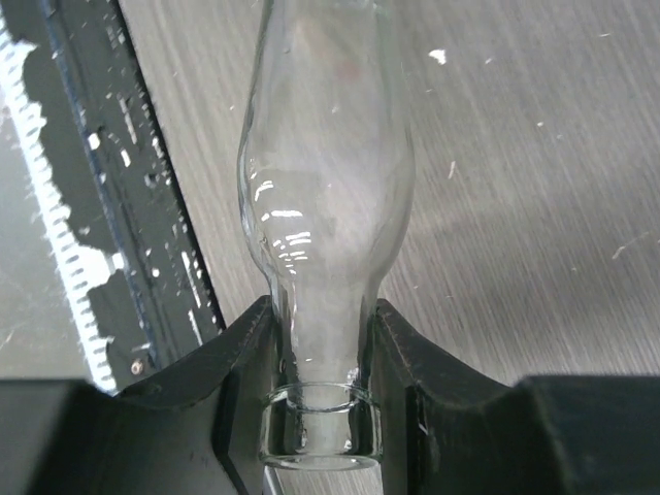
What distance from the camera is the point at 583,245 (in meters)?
0.232

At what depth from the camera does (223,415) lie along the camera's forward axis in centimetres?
7.4

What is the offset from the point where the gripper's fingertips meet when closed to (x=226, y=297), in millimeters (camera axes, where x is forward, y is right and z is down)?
(158, -69, 15)

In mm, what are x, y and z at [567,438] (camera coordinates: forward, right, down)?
(33, 18, 14)

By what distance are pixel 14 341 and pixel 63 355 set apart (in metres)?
0.057

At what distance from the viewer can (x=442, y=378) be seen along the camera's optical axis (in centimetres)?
8.0

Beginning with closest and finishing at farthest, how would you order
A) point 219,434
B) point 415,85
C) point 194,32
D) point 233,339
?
1. point 219,434
2. point 233,339
3. point 415,85
4. point 194,32

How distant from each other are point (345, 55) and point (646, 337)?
8.08 inches

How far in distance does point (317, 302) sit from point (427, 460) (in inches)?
2.61

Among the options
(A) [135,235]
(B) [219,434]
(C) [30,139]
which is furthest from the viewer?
(C) [30,139]

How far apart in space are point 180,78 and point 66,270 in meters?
0.178

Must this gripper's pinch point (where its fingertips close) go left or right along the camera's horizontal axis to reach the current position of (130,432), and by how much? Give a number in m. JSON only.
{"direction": "left", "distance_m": 0.018}

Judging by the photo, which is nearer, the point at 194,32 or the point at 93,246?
the point at 194,32

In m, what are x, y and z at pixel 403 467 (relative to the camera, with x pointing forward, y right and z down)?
(0.082, 0.014, 0.041)

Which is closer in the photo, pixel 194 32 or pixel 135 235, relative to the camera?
pixel 194 32

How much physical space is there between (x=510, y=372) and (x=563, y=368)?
1.06 inches

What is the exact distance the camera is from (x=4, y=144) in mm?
371

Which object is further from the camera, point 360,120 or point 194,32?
point 194,32

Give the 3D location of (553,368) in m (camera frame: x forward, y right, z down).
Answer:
(0.240, 0.121, 0.066)

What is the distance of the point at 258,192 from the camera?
5.33 inches

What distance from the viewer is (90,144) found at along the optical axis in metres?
0.341

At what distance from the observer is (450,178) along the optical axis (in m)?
0.254

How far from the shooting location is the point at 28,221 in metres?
0.366

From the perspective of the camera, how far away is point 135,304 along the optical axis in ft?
1.088

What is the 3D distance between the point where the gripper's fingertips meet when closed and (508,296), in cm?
14.1

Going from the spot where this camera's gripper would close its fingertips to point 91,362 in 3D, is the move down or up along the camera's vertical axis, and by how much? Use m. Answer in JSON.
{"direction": "down", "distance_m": 0.071}

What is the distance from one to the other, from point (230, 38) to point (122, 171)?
0.414 feet
